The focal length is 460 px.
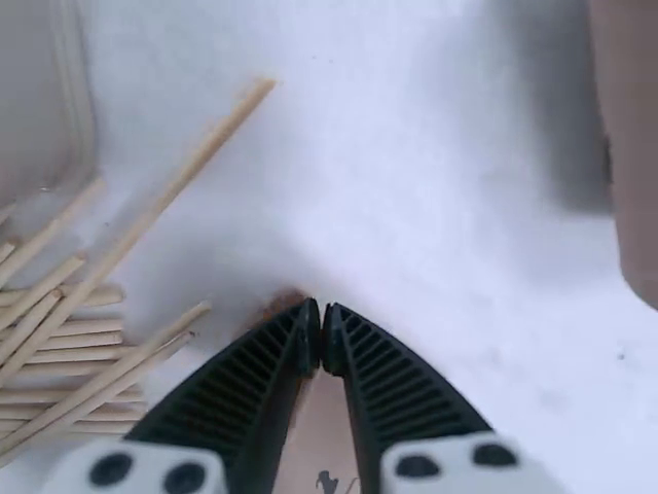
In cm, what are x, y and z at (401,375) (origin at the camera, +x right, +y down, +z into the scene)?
(1.4, 2.8, 10.2)

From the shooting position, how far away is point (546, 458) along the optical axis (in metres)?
0.203

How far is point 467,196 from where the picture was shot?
0.490ft

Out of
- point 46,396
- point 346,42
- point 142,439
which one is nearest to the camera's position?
point 142,439

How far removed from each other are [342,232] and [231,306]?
53 mm

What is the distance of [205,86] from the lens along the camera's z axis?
13.8 cm

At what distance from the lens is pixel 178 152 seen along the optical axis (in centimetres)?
14.8

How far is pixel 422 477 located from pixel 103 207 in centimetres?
13.6

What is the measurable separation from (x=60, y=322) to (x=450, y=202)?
0.154 meters

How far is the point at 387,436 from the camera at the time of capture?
0.280 ft

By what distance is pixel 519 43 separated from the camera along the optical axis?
0.421 ft

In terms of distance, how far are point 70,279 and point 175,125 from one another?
0.076 metres

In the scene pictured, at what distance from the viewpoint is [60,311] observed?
179mm

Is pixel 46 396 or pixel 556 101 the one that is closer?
pixel 556 101

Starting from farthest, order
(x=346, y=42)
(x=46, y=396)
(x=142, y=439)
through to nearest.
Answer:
(x=46, y=396)
(x=346, y=42)
(x=142, y=439)

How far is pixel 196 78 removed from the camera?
0.137 metres

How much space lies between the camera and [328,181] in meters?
0.150

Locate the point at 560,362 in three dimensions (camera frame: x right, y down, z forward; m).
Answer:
(0.085, 0.044, 0.178)

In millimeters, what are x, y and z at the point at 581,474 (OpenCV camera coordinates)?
(108, 101, 207)

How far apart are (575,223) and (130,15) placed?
0.148 m

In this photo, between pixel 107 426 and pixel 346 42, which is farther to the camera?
pixel 107 426

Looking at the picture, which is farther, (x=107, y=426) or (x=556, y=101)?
(x=107, y=426)

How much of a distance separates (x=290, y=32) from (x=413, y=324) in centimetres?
10.8
